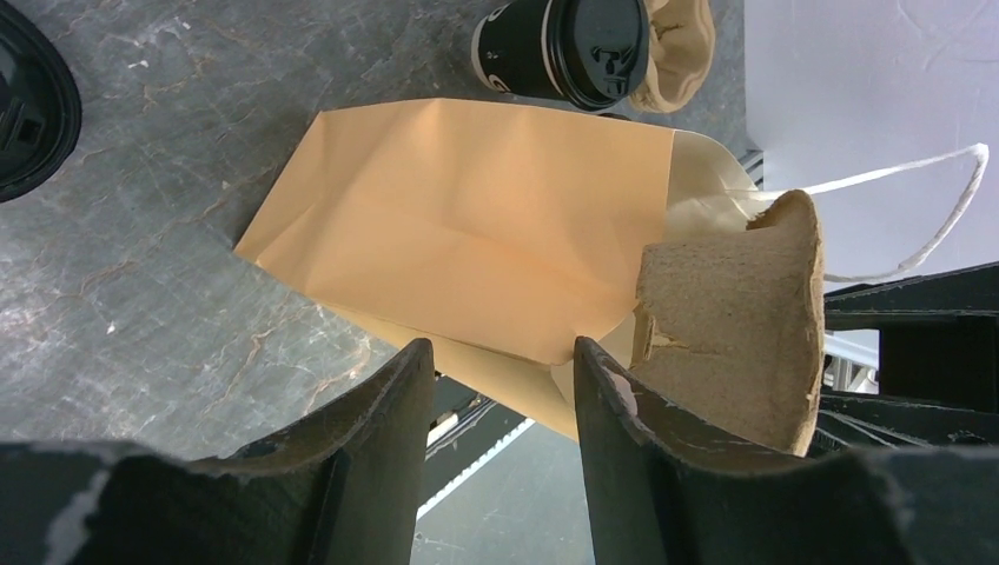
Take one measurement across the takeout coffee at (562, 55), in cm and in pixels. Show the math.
Real size ≈ 13.4 cm
Opposite edges: (471, 55), (647, 55)
Size in the image = 647 - 471 = 176 px
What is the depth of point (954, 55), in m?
0.541
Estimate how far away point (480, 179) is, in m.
0.201
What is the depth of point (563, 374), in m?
0.161
